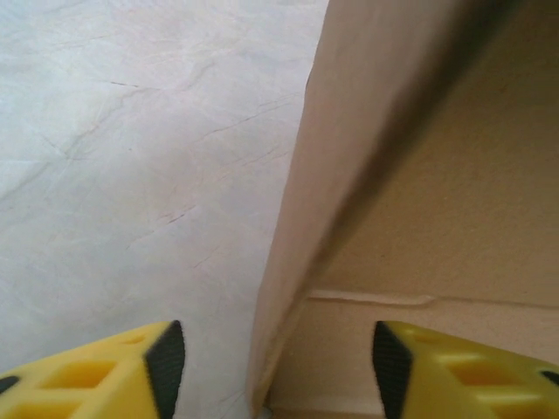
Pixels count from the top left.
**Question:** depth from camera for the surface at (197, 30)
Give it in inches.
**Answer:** 10.7 in

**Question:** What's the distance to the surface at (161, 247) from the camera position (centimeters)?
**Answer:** 16.0 cm

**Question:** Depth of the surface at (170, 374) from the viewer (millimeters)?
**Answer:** 85 mm

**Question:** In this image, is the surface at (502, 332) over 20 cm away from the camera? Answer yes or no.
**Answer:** no

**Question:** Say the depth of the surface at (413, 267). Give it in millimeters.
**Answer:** 140 mm

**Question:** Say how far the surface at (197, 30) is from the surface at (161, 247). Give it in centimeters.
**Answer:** 19.6 cm

